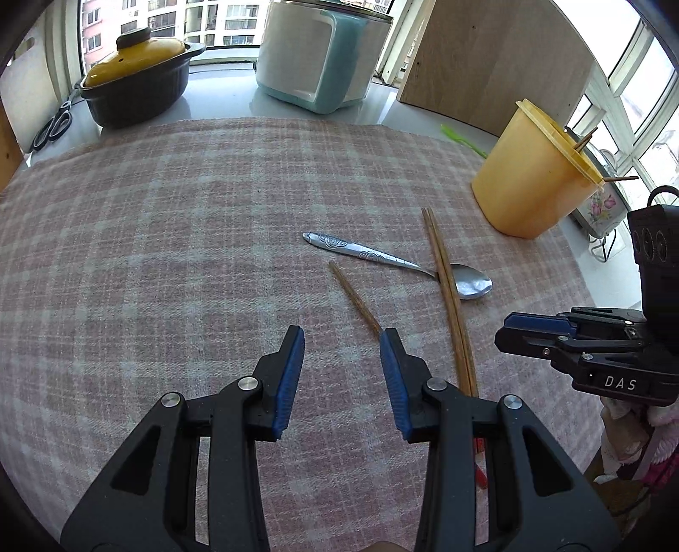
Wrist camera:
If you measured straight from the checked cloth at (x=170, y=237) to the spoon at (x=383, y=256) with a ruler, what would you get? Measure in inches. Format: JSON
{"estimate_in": 6.5}
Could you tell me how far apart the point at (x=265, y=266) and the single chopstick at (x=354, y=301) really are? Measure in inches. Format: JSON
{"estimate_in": 2.6}
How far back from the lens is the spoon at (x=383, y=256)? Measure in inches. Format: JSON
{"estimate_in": 7.9}
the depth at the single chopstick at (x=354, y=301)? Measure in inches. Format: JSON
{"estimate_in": 7.0}
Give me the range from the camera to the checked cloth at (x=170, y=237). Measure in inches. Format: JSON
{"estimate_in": 6.4}
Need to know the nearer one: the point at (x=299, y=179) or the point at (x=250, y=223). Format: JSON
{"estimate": "point at (x=250, y=223)"}
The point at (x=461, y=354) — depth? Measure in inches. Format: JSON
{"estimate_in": 7.0}
